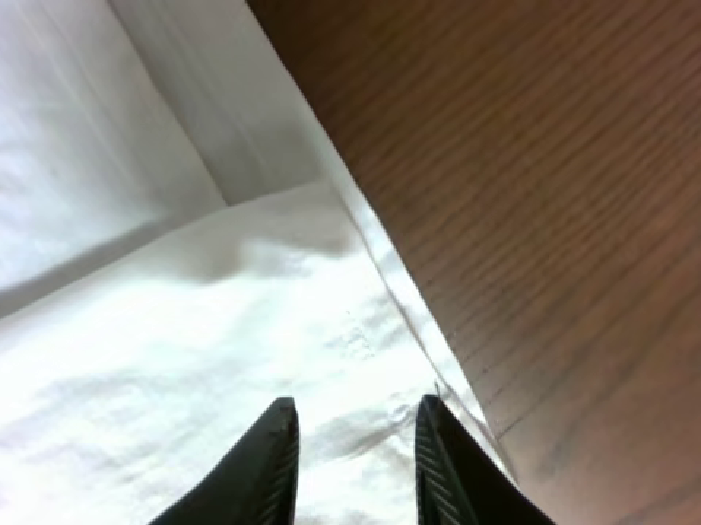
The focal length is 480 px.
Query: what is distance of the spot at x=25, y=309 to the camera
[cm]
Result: 13.0 centimeters
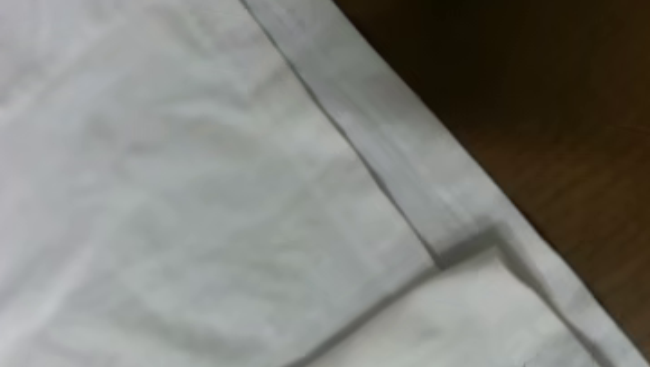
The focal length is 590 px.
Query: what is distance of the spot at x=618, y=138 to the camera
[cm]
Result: 17.5 centimeters
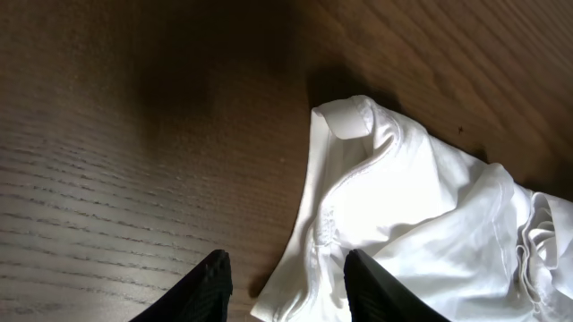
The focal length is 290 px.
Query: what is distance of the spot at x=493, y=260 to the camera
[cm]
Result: 22.9 centimeters
